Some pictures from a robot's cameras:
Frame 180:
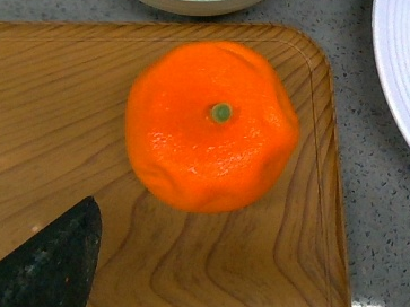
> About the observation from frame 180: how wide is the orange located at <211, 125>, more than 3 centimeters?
yes
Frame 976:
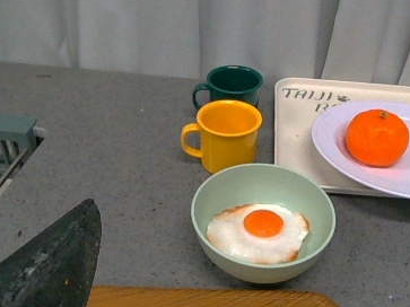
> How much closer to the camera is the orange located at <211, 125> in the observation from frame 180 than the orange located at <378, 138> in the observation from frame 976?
36.8 centimeters
